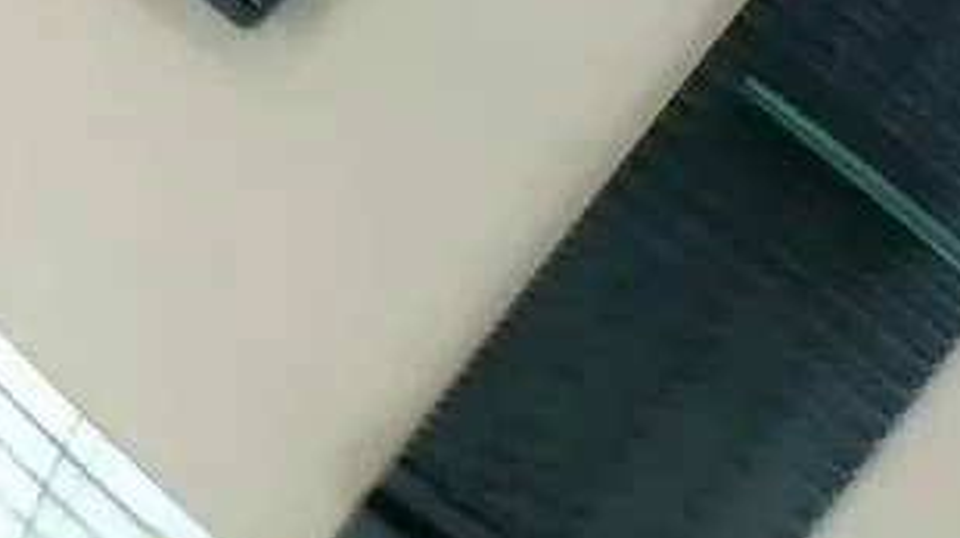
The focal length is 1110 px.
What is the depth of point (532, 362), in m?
0.50
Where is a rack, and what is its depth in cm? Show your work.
Pixel: (790, 259)
Edge pixels: (639, 144), (931, 371)
Size in the image = √((931 − 639)² + (371 − 144)²) = 370 px
Actual size ≈ 17.3 cm
Distance = focal length × actual size ÷ size in the image = 1110 × 17.3 ÷ 370 = 51.9 cm
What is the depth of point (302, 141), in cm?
51.5
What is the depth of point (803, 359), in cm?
50.9
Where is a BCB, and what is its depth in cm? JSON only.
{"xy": [868, 185], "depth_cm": 50.5}
